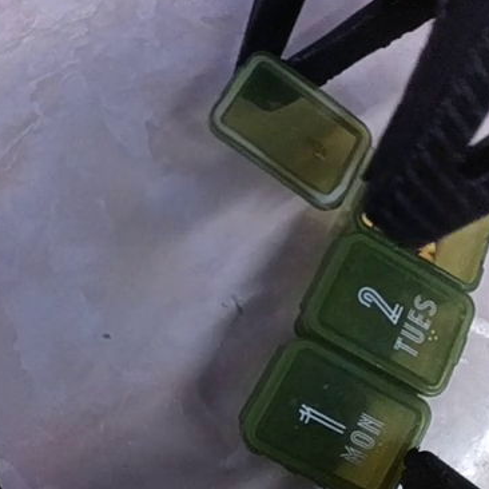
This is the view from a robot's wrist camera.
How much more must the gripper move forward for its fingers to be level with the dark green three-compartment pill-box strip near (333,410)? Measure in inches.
0.4 in
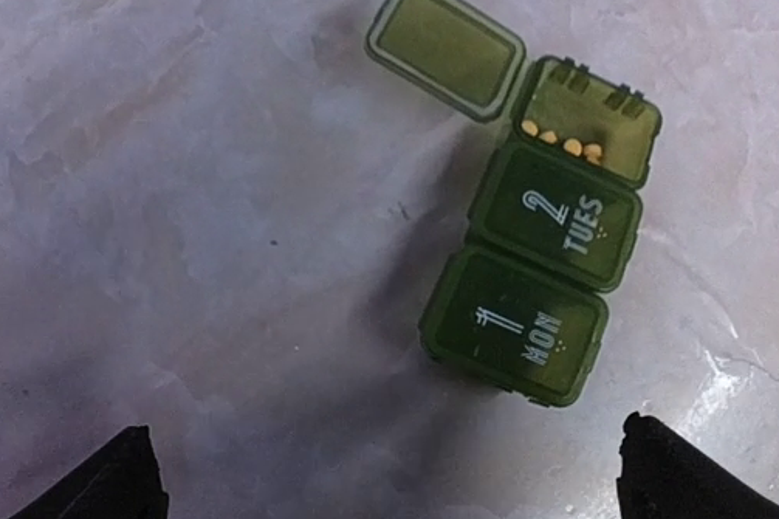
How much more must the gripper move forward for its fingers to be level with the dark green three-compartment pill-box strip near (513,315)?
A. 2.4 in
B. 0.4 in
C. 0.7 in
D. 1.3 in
D. 1.3 in
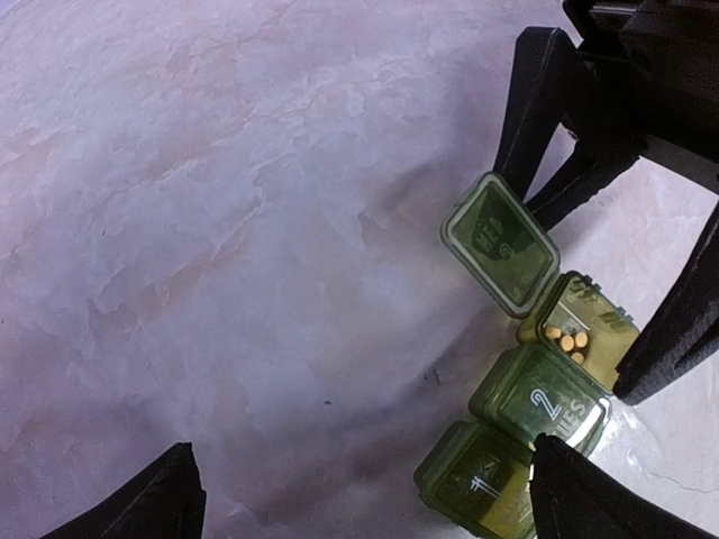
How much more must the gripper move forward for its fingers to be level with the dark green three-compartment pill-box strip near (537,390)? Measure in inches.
0.6 in
